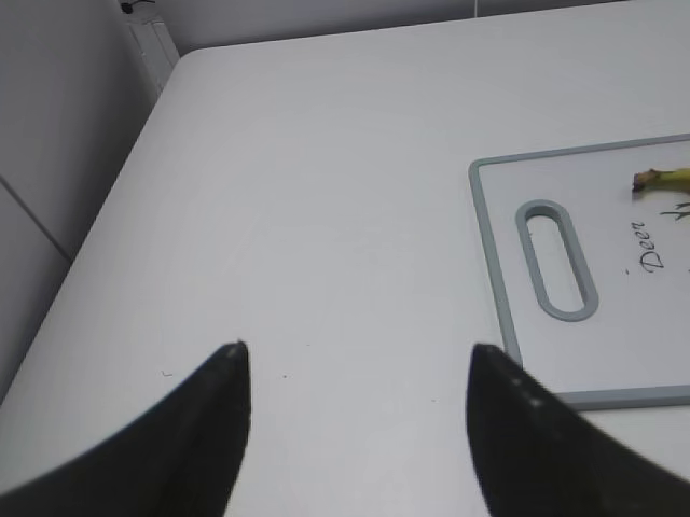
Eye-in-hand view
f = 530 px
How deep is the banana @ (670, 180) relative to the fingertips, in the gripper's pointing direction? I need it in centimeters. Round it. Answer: 30 cm.
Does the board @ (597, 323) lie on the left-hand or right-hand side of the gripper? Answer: Right.
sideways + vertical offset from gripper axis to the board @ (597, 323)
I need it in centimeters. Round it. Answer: 16 cm to the right, 10 cm down.
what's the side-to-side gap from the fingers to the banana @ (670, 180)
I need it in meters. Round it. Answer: 0.24 m to the right.
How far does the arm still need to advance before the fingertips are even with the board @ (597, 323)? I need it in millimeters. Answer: 214 mm.
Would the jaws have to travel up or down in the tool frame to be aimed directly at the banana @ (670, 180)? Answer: Down.
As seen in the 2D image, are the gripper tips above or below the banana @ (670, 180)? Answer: Below.
